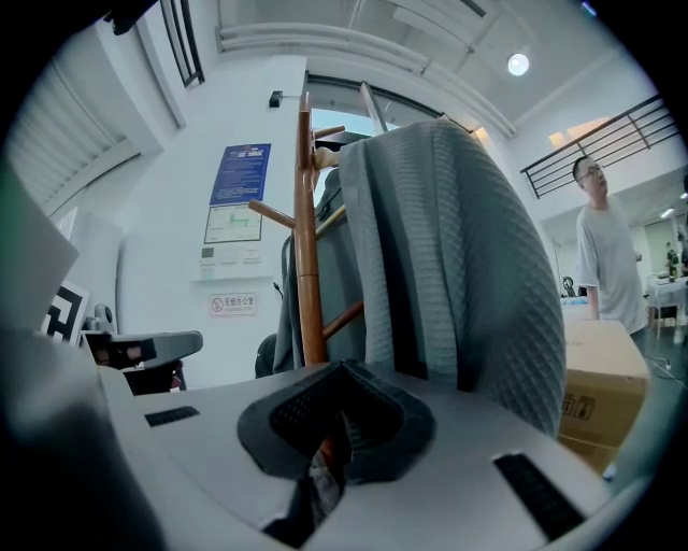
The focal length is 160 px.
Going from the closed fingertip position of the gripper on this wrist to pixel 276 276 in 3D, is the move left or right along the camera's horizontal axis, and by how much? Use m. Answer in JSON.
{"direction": "left", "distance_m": 0.305}

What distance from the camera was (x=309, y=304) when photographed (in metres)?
0.23

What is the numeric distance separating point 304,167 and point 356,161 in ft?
0.44

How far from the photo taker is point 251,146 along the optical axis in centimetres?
74.7

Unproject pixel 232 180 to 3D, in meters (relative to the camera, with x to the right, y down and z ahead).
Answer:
(-0.608, -0.542, 0.703)

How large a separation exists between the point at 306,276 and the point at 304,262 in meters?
0.02

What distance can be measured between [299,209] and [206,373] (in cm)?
91.1

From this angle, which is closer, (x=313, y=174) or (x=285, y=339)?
(x=313, y=174)

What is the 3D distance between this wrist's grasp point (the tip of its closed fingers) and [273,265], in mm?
703

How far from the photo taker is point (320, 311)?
0.757 feet

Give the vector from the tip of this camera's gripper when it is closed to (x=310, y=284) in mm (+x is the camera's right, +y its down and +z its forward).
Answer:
(-41, -46, 122)

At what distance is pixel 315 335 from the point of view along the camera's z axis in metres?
0.22

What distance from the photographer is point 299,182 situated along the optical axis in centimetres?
24.5

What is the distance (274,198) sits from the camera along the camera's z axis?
757 millimetres

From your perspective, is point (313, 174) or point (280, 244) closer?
point (313, 174)

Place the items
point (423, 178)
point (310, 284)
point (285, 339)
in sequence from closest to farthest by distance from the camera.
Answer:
point (423, 178) → point (310, 284) → point (285, 339)

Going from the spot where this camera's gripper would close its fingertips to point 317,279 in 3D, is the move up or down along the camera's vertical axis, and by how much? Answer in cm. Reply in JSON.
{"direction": "up", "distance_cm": 5.3}

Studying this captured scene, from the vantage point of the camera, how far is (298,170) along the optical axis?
246 mm

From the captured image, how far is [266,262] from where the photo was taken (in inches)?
28.01

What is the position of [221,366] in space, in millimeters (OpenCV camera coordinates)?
(-593, 422, 624)

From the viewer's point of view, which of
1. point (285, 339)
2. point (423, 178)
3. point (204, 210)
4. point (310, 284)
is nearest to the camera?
point (423, 178)

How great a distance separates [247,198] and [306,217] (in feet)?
2.38

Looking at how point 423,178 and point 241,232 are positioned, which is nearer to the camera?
point 423,178

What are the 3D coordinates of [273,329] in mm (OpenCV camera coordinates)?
(-329, 234, 705)

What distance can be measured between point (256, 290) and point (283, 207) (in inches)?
17.25

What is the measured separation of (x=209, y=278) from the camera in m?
0.63

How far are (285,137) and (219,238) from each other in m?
0.77
